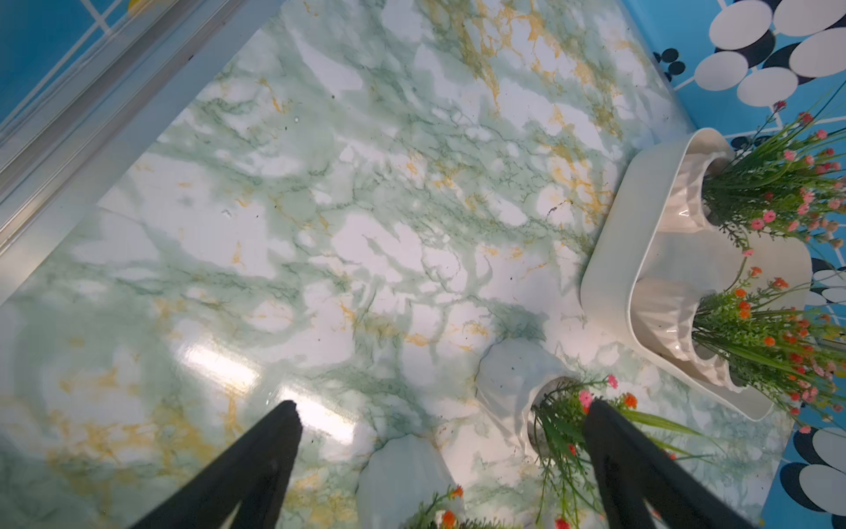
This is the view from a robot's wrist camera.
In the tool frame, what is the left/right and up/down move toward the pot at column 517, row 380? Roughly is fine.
To line the gripper up with the pot at column 517, row 380 in its own frame, it should move 8 centimetres to the right and 14 centimetres down.
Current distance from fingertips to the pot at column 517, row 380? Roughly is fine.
Straight-line range from the fingertips to the pot at column 517, row 380: 21 centimetres.
